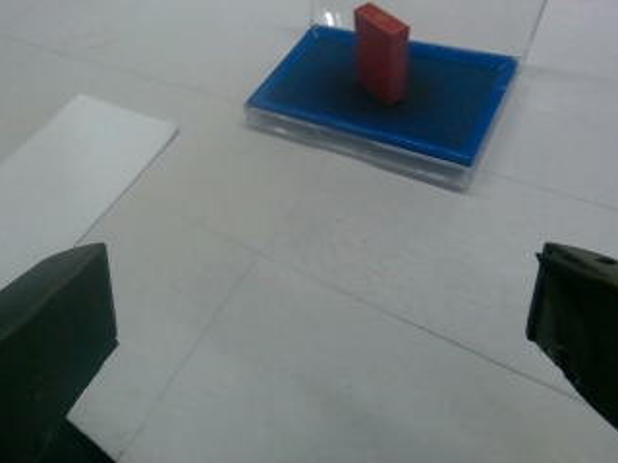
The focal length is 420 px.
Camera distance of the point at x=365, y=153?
The point at x=365, y=153 sits about 0.235m away.
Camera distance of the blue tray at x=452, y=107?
The blue tray at x=452, y=107 sits about 0.228m away.
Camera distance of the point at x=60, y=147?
The point at x=60, y=147 sits about 0.277m away.
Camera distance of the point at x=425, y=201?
The point at x=425, y=201 sits about 0.215m away.
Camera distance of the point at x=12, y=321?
The point at x=12, y=321 sits about 0.058m away.
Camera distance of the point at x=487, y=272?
The point at x=487, y=272 sits about 0.190m away.
